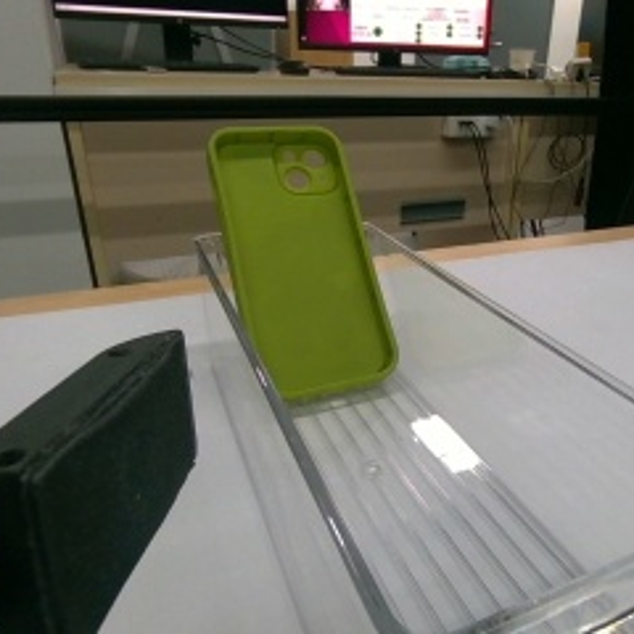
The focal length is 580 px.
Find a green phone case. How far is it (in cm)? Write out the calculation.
Pixel: (302, 260)
Opposite edges: (230, 276), (365, 239)
Apparent size = sqrt((365 - 230)^2 + (276 - 239)^2) = 140 px
Physical size ≈ 7.7 cm
Depth = focal length * physical size / apparent size = 580 * 7.7 / 140 = 31.9 cm
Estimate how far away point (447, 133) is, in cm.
158.4
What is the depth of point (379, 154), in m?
1.53
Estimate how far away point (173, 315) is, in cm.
38.3
